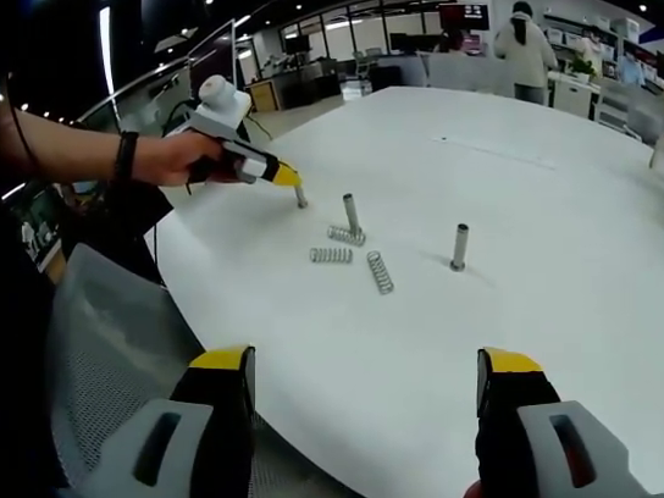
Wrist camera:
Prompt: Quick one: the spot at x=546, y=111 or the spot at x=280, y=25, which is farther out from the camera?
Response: the spot at x=280, y=25

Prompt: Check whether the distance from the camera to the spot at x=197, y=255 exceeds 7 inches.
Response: yes

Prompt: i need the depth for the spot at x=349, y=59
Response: 184.0 inches

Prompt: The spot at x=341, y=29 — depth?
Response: 170.9 inches

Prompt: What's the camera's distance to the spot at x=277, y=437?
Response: 7.3 inches

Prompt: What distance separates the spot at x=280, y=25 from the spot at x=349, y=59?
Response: 79.6 inches

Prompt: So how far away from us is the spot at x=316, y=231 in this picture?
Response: 14.3 inches

